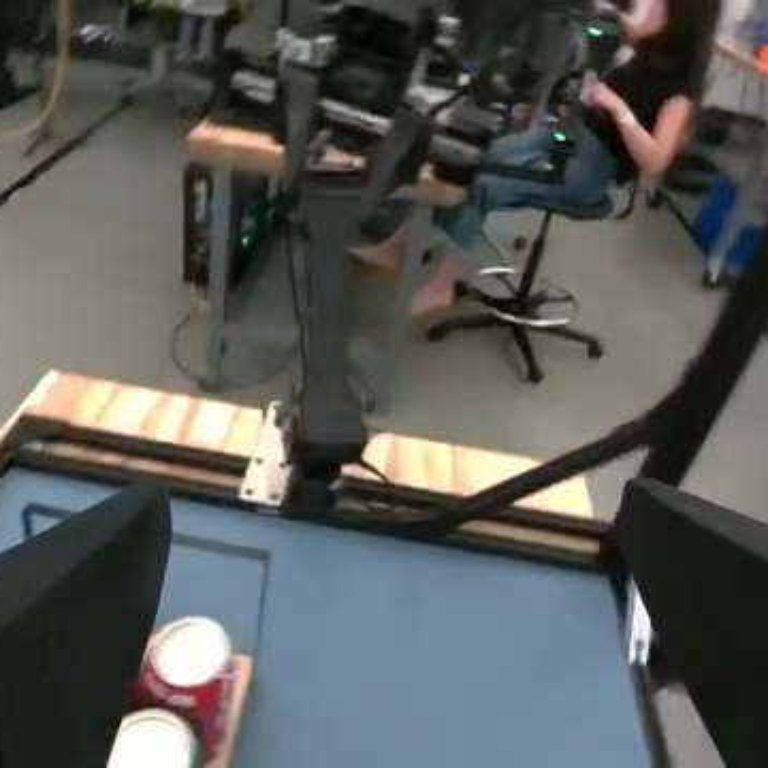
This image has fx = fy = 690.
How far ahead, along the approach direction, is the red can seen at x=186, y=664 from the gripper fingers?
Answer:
25.6 centimetres.
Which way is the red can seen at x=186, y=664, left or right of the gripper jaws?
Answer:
Left.
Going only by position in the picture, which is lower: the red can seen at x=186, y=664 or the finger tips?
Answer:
The red can seen at x=186, y=664.
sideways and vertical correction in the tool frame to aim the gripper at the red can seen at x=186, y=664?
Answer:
10.4 centimetres to the left / 25.9 centimetres down.
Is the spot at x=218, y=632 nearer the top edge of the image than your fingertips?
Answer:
No.
